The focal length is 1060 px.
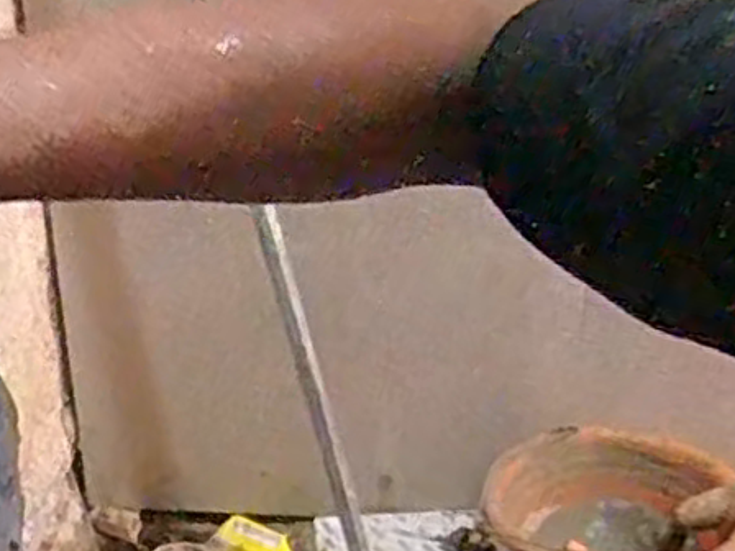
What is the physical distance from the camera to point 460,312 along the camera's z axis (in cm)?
116.0

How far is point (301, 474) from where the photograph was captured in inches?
52.75

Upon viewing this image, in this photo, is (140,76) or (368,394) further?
(368,394)

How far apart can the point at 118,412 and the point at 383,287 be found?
390 millimetres

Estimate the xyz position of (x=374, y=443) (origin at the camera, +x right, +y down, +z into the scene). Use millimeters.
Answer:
(7, 202, 1288)

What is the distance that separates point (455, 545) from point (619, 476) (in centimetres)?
22.1

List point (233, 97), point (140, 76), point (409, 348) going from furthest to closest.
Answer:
point (409, 348)
point (140, 76)
point (233, 97)

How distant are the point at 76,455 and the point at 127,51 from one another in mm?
540

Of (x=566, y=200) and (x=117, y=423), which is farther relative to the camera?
(x=117, y=423)

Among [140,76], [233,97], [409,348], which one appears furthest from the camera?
[409,348]

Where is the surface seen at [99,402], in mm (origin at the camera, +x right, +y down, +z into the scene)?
(-332, 159, 1281)

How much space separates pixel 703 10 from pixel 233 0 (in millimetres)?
890

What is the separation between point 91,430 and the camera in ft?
4.28

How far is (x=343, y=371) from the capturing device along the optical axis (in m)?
1.22

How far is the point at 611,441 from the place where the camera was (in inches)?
48.17

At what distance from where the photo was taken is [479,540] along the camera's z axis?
1.31 metres

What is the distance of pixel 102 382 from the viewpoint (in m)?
1.26

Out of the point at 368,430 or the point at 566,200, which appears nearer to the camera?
the point at 566,200

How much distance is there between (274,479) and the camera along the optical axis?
134.6cm

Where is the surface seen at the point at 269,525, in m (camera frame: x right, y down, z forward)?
(-0.127, 0.324, 1.367)

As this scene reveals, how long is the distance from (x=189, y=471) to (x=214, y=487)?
0.04 meters

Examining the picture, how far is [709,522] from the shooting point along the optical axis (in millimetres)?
1122
